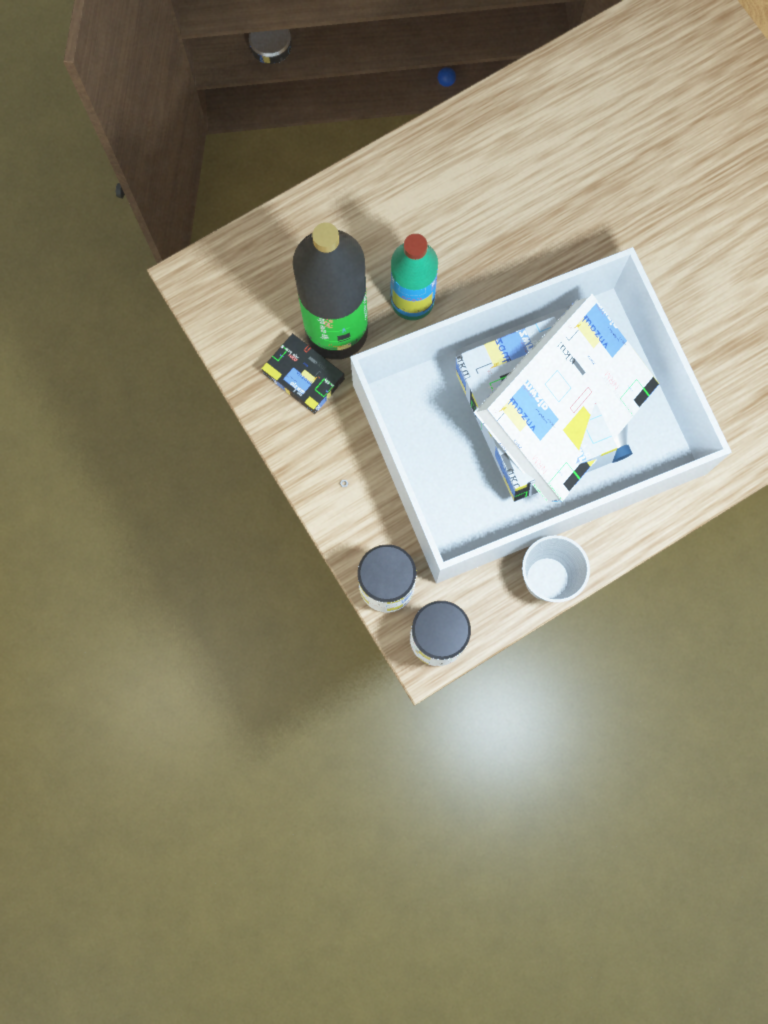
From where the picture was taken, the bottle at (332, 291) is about 1.44m away.
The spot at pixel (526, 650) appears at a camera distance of 2.39m.
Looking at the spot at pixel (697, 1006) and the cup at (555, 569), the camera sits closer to the cup at (555, 569).
